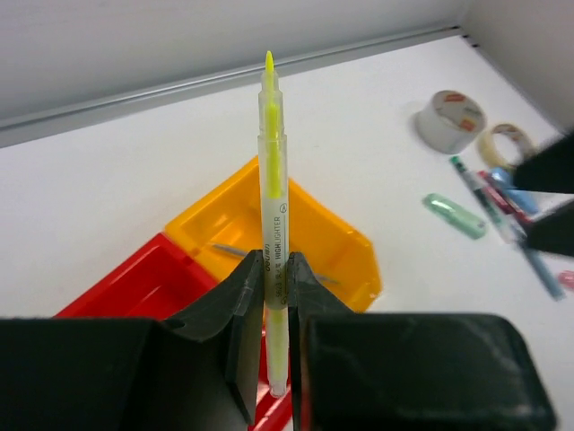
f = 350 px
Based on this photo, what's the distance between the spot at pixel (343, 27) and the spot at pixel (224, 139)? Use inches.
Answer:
about 12.6 inches
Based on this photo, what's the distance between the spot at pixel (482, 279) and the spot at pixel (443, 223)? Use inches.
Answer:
about 3.2 inches
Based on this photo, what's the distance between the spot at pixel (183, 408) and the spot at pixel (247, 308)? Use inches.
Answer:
about 1.5 inches
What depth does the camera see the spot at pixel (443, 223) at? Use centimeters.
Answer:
about 44.7 centimeters
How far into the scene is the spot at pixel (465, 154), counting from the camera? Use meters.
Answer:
about 0.515 meters
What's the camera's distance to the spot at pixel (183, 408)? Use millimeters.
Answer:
about 50 millimeters
